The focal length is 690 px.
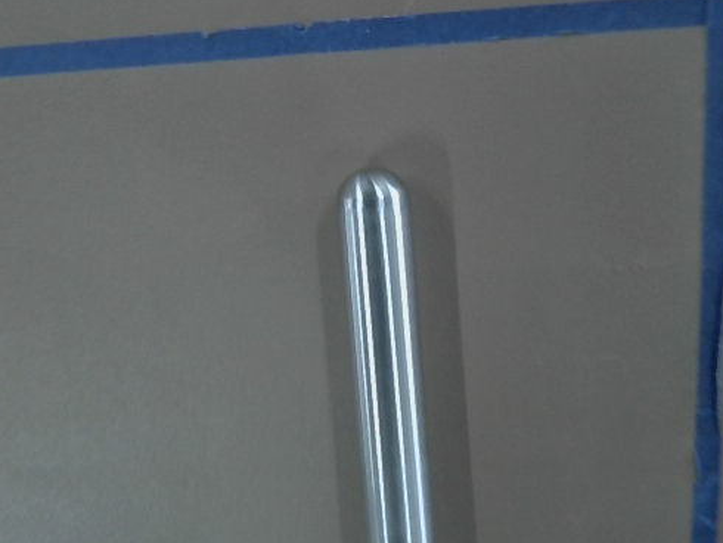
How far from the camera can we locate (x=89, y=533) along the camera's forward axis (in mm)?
285

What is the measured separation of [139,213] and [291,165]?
0.191 ft

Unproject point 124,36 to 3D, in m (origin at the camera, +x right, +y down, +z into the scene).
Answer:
(-0.079, -0.079, 0.235)

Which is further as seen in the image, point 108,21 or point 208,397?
point 208,397

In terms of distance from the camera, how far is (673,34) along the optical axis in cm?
21.4

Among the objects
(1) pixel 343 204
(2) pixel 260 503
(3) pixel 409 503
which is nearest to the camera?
(1) pixel 343 204

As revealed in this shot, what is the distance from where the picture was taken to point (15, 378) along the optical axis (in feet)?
0.89

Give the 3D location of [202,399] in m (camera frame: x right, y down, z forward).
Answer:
(-0.060, 0.049, 0.264)

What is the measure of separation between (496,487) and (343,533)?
0.208 feet

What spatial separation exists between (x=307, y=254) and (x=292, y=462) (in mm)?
83

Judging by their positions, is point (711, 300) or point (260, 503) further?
point (260, 503)

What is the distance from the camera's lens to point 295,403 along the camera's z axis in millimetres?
259

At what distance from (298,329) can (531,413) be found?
9.1 cm

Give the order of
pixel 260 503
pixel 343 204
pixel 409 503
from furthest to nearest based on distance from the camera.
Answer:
pixel 260 503
pixel 409 503
pixel 343 204

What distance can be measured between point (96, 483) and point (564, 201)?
0.694ft

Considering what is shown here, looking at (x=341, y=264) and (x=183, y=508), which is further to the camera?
(x=183, y=508)

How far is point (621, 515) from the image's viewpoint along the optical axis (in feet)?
0.83

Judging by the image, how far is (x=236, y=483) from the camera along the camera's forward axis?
0.889 ft

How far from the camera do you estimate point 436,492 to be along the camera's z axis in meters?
0.26

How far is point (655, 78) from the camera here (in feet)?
0.71

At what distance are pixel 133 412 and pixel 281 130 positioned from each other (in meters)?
0.12

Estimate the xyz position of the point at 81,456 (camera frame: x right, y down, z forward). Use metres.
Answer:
(-0.111, 0.074, 0.277)

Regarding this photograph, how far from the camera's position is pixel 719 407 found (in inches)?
9.44
